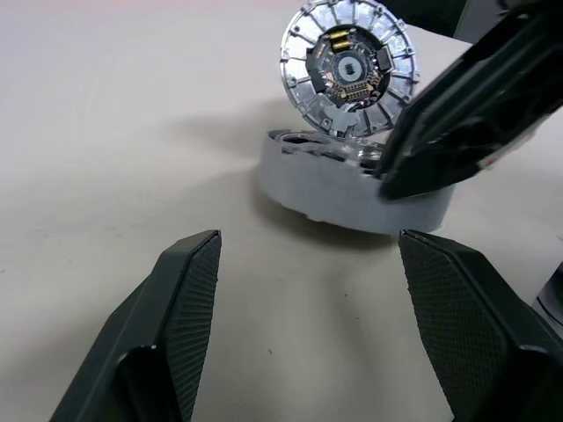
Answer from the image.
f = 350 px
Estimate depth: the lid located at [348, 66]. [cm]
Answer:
16.5
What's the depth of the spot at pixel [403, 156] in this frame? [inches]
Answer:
4.7
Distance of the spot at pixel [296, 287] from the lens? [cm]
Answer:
13.3
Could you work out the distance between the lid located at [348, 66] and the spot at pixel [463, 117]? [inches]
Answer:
3.0
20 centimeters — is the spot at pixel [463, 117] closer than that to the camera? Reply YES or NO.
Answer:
YES
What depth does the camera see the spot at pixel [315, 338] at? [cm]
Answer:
11.9
